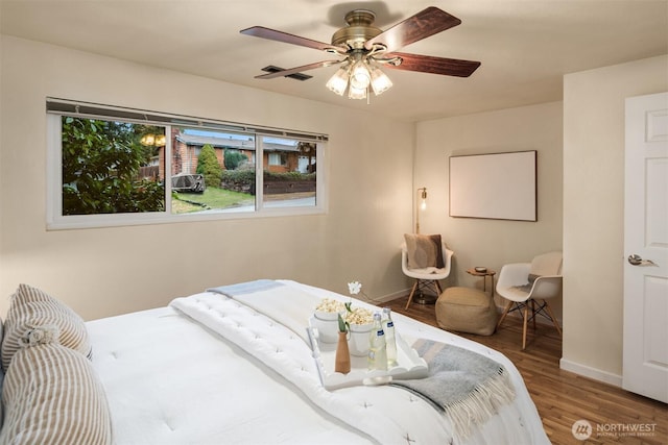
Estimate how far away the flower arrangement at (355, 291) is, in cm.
162.8
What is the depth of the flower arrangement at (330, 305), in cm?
178.4
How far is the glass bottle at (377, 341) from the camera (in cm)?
148.0
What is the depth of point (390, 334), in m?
1.568
